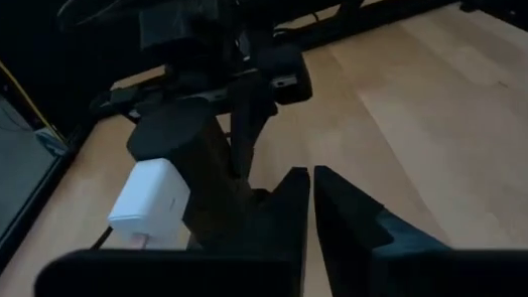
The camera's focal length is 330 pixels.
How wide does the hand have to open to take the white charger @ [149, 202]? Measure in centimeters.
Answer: It's about 4.2 centimetres across.
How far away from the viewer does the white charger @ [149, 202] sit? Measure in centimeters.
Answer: Its depth is about 19.0 centimetres.
